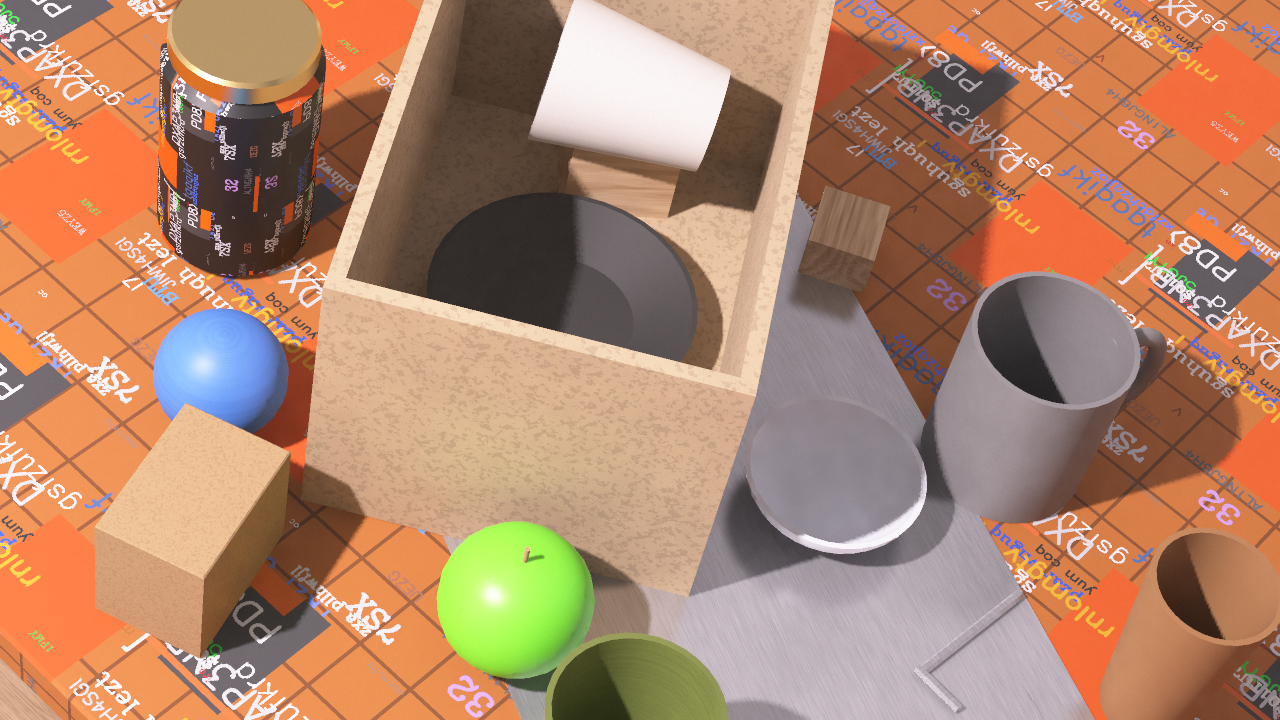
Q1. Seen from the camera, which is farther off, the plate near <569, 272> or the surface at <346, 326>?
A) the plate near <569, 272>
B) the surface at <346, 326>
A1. A)

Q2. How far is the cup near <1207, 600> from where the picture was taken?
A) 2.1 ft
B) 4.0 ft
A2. B)

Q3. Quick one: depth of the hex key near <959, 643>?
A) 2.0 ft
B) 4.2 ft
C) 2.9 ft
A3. B)

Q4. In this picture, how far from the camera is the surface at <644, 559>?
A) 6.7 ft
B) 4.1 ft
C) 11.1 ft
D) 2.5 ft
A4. B)

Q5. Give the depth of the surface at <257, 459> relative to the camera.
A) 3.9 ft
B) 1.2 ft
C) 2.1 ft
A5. A)

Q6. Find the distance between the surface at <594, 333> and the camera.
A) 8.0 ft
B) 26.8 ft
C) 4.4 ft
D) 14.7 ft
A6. C)

